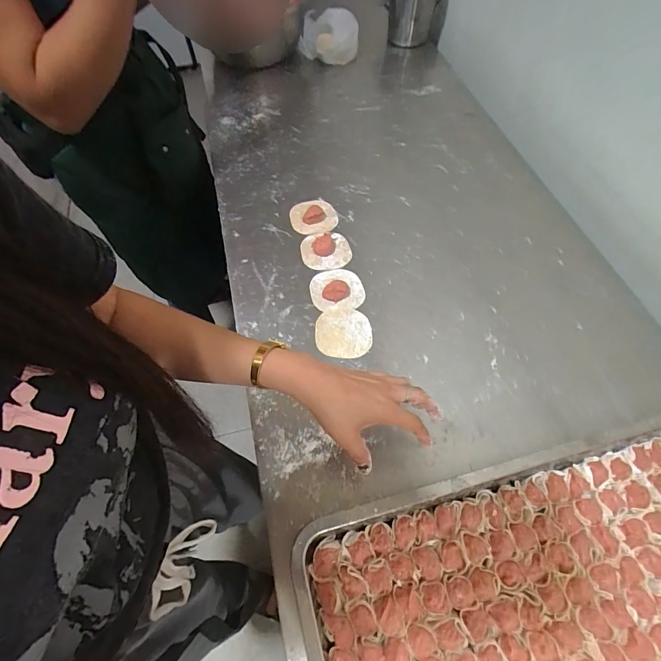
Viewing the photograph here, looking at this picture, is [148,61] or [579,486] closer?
[579,486]

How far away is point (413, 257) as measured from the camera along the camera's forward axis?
2.013ft

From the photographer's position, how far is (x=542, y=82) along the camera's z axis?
27.71 inches

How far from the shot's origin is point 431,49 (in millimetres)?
902

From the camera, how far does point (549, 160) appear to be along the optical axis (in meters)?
0.907

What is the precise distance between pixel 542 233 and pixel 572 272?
81 mm

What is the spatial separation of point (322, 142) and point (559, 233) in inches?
19.19

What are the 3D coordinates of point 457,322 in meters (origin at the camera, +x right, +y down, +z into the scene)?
(0.190, -0.011, 0.553)

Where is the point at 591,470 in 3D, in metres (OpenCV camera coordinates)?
(0.297, 0.159, 0.419)

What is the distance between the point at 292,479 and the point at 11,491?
33.5 centimetres

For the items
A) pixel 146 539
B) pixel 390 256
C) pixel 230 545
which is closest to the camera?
pixel 146 539

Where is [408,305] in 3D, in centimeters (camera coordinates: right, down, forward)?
(12.1, -3.8, 57.0)

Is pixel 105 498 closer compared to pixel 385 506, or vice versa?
pixel 105 498

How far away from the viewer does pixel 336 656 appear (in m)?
0.340

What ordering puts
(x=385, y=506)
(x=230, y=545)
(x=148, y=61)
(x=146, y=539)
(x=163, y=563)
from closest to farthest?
(x=146, y=539) < (x=163, y=563) < (x=385, y=506) < (x=148, y=61) < (x=230, y=545)

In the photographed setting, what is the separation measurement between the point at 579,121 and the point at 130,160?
924 mm

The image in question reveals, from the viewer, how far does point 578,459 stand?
42.6 cm

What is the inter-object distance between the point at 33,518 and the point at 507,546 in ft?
1.352

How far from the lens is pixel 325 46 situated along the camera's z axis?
983 mm

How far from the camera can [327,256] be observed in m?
0.613

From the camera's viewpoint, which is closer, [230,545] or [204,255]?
[204,255]

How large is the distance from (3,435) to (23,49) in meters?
0.585

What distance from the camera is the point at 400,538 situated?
39.1 cm
